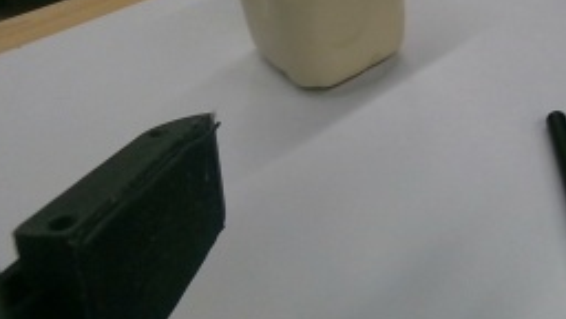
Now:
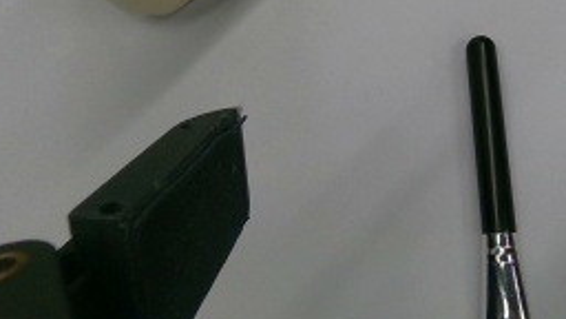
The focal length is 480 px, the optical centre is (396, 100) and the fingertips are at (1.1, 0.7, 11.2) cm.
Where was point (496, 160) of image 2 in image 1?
out of view
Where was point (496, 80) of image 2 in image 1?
out of view
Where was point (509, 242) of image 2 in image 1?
out of view
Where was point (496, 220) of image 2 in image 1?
out of view
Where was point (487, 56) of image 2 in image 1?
[562, 122]
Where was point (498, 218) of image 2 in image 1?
out of view
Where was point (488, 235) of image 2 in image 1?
out of view
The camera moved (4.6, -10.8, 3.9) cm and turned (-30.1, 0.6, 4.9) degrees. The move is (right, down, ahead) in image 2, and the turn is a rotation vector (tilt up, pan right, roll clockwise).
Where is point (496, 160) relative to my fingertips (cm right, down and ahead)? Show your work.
Match in image 1: out of view, so can't triangulate
Estimated depth: about 16.9 cm
Right of the camera = (x - centre x) * depth / focal length = (496 - 396) * 16.9 / 480 = 3.5 cm
Down from the camera = (y - centre y) * depth / focal length = (160 - 100) * 16.9 / 480 = 2.1 cm
From the fingertips = (right, down, depth) - fingertips = (3.5, 2.1, 16.9) - (1.1, 0.7, 11.2) = (2.4, 1.4, 5.7) cm
Between the fingers? no
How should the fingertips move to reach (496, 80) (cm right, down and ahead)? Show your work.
Match in image 1: out of view, so can't triangulate
Estimated depth: about 18.0 cm
Right of the camera = (x - centre x) * depth / focal length = (496 - 396) * 18.0 / 480 = 3.8 cm
Down from the camera = (y - centre y) * depth / focal length = (80 - 100) * 18.0 / 480 = -0.8 cm
From the fingertips = (right, down, depth) - fingertips = (3.8, -0.8, 18.0) - (1.1, 0.7, 11.2) = (2.7, -1.5, 6.8) cm
Between the fingers? no
